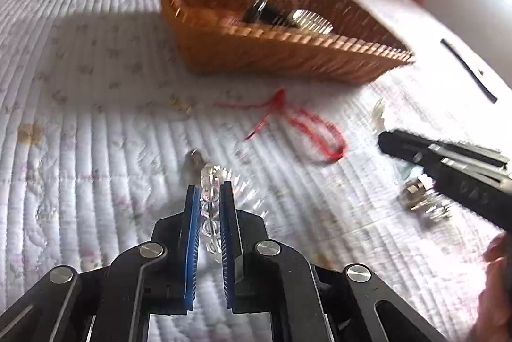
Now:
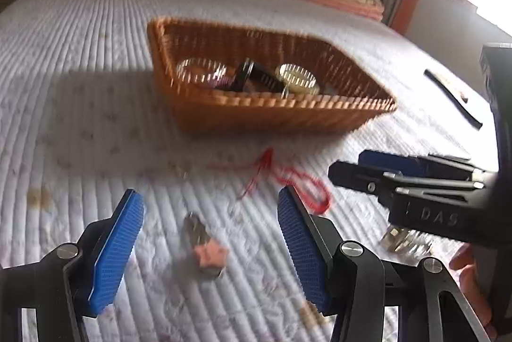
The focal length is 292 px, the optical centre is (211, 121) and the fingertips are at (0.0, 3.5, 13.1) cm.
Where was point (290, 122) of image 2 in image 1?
[304, 64]
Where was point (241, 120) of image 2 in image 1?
[251, 57]
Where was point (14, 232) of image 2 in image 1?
[1, 170]
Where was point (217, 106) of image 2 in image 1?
[226, 35]
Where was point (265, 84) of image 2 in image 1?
[278, 24]
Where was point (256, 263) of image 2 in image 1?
[263, 208]
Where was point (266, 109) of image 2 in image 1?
[278, 43]
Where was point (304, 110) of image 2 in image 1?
[318, 49]
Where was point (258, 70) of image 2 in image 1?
[271, 11]
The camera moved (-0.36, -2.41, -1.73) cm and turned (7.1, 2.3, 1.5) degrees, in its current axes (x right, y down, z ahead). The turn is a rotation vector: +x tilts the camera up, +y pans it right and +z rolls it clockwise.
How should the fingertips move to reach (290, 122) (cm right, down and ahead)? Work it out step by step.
Match in image 1: (304, 64)
Lens distortion: too large to triangulate
Depth ≈ 28.5 cm
Right of the camera ≈ 7.9 cm
Down from the camera ≈ 0.0 cm
Offset = (right, down, depth) - fingertips = (7.9, 0.0, 28.5) - (0.0, 3.5, 13.1) = (7.9, -3.5, 15.4) cm
Would closing now pinch that exact spot? no
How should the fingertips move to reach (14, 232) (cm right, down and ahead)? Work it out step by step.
Match in image 1: (1, 170)
Lens distortion: too large to triangulate
Depth ≈ 15.5 cm
Right of the camera ≈ -13.5 cm
Down from the camera ≈ 7.5 cm
Offset = (right, down, depth) - fingertips = (-13.5, 7.5, 15.5) - (0.0, 3.5, 13.1) = (-13.5, 4.0, 2.4) cm
Would closing now pinch that exact spot? no
